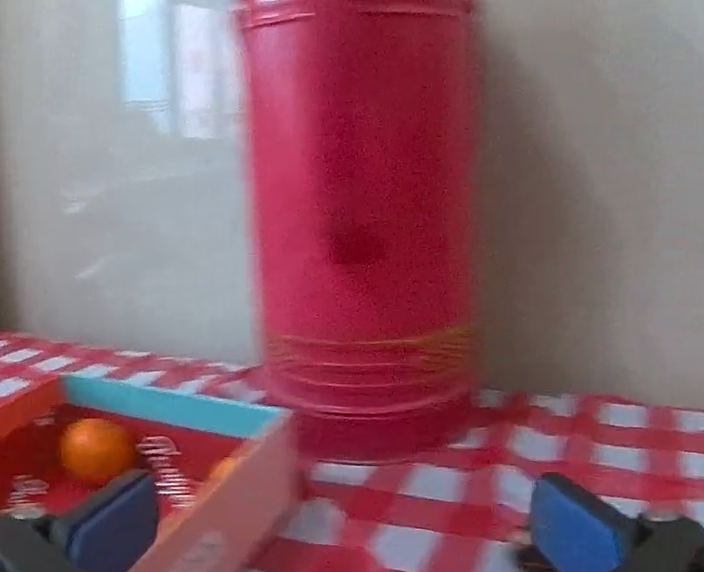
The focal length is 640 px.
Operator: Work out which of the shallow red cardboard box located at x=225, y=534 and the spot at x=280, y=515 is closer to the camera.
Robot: The shallow red cardboard box located at x=225, y=534
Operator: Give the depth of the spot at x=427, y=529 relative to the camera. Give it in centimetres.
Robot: Roughly 31.3 centimetres
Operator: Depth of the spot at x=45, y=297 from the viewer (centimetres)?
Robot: Roughly 67.7 centimetres
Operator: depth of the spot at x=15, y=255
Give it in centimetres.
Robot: Roughly 68.4 centimetres
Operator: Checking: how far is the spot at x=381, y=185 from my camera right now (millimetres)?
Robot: Roughly 339 millimetres
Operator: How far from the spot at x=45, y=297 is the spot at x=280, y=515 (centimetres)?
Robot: Roughly 48.4 centimetres
